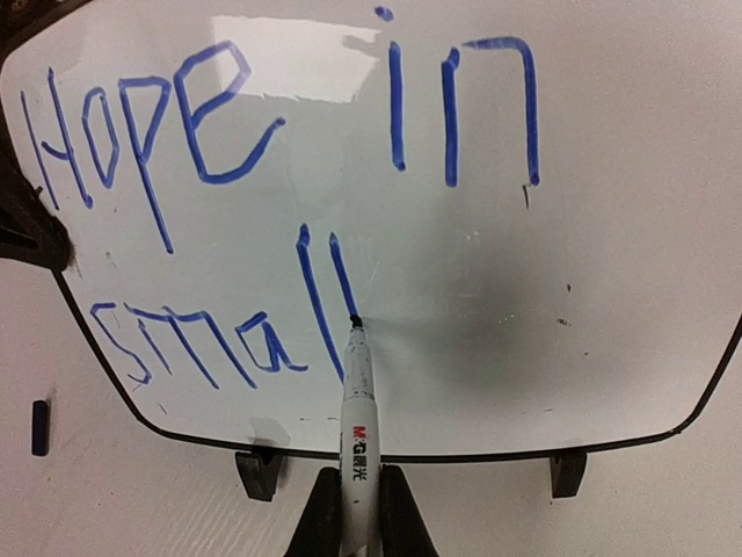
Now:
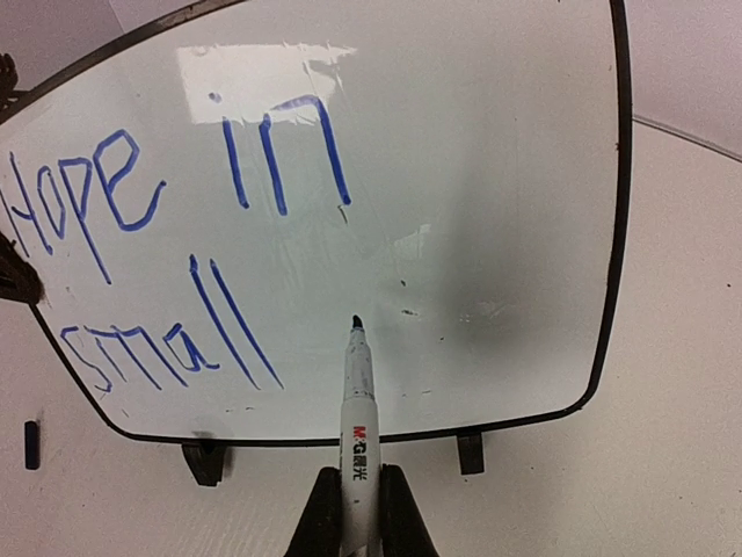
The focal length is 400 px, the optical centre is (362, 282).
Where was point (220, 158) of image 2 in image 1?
[377, 97]
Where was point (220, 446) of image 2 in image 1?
[280, 455]
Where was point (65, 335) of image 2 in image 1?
[96, 313]
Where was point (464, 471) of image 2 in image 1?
[556, 494]
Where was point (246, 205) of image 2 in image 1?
[401, 167]
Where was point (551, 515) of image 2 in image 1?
[630, 540]
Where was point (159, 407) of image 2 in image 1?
[211, 408]
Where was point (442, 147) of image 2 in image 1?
[648, 136]
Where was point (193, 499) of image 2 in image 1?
[238, 512]
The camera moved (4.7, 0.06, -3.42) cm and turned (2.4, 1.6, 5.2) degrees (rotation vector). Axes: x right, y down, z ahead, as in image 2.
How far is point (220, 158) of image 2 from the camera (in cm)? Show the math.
Same point in image 1: (377, 97)
Lens distortion: too large to triangulate
Depth ≈ 13.0 cm
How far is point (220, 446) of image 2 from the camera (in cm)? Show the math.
Same point in image 1: (280, 455)
Lens distortion: too large to triangulate
Depth ≈ 21.6 cm
